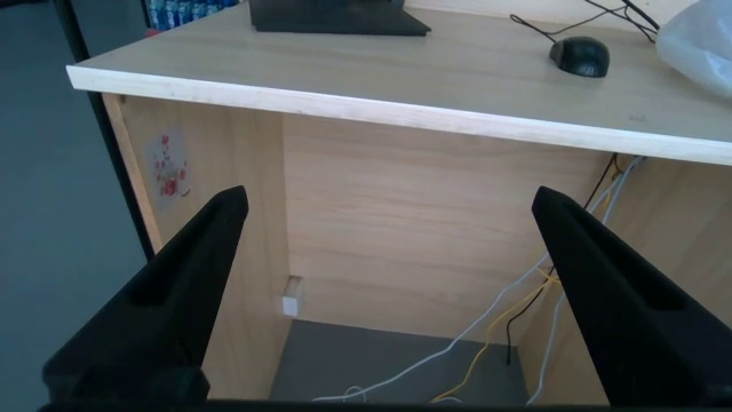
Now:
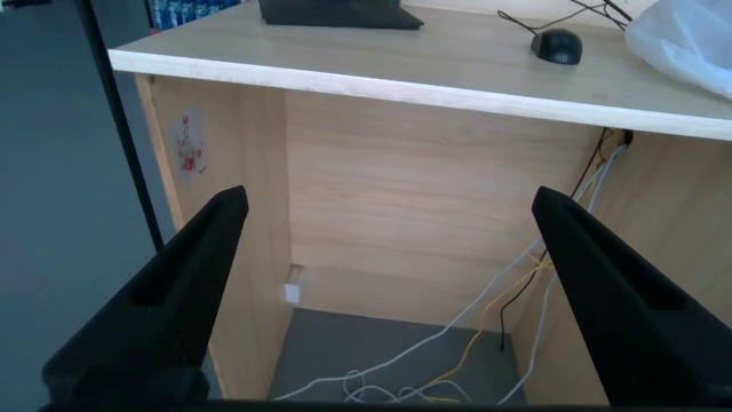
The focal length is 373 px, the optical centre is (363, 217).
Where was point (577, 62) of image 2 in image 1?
[603, 74]
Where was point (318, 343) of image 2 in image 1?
[317, 358]
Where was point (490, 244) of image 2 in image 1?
[496, 256]
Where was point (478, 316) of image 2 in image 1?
[484, 330]
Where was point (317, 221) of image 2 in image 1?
[316, 232]
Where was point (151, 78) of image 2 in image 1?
[121, 97]
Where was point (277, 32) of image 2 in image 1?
[268, 40]
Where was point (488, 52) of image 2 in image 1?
[504, 62]
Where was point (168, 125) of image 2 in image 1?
[145, 146]
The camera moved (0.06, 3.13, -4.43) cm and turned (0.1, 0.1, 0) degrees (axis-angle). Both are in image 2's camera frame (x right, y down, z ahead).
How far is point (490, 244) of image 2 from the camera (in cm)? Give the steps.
In image 1: (496, 256)
Lens distortion: small
Without the rotation = (496, 256) rotated by (-0.1, -0.1, 0) degrees = (495, 257)
Shift in y = 257 - 244 = 13 px
Pixels from centre = 257 - 217 = 40 px
Depth = (focal length · move down - pixels from centre · move ahead) / shift = (373 · 3.13 - 40 · (-4.43)) / 13 = (1167.49 - (-177.2)) / 13 = 1344.69 / 13 = 103.4 cm
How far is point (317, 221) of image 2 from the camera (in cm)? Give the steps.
In image 1: (316, 232)
Lens distortion: small
Without the rotation = (316, 232) rotated by (-0.1, -0.1, 0) degrees = (315, 233)
Shift in y = 233 - 221 = 12 px
Pixels from centre = 233 - 217 = 16 px
Depth = (focal length · move down - pixels from centre · move ahead) / shift = (373 · 3.13 - 16 · (-4.43)) / 12 = (1167.49 - (-70.88)) / 12 = 1238.37 / 12 = 103.2 cm
